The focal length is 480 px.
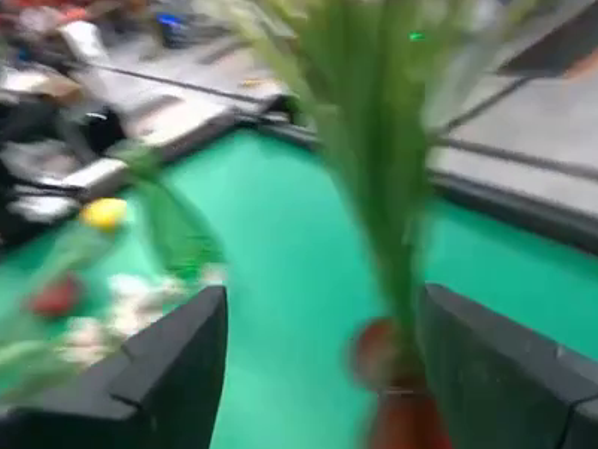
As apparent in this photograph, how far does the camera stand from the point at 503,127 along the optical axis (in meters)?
2.126

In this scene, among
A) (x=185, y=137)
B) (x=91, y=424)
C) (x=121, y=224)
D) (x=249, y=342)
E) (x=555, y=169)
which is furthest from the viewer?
(x=555, y=169)

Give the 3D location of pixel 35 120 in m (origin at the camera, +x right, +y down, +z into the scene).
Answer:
(-0.271, -0.107, 0.480)

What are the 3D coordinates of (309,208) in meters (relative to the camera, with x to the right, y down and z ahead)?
(0.010, -0.017, 0.499)

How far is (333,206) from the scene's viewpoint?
48.7 cm

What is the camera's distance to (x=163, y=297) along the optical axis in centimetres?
43.9

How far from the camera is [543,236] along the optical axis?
0.360m

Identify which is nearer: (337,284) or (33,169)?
(337,284)

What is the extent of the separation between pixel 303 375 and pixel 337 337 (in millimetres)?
37

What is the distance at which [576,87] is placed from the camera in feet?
7.199

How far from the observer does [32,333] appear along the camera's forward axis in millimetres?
458

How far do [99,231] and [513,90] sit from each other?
7.528 feet

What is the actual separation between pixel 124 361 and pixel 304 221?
414mm

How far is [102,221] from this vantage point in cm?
58.5

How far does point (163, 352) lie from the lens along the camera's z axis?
6.9 cm

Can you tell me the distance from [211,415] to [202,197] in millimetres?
526

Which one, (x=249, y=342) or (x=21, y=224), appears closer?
(x=249, y=342)
